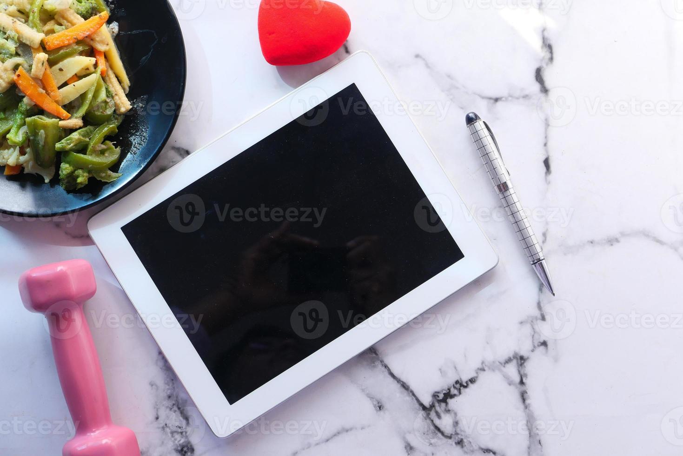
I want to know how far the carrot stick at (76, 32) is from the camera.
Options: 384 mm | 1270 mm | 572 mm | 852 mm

384 mm

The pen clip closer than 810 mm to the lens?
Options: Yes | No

Yes

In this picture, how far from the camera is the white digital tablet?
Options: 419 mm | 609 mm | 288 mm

419 mm

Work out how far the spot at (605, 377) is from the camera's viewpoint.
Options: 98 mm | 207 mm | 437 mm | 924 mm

437 mm

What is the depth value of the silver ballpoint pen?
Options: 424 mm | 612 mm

424 mm

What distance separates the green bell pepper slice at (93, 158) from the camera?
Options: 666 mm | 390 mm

390 mm

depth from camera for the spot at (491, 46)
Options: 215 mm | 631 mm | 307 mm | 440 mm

440 mm

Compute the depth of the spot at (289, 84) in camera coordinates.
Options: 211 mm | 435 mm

435 mm

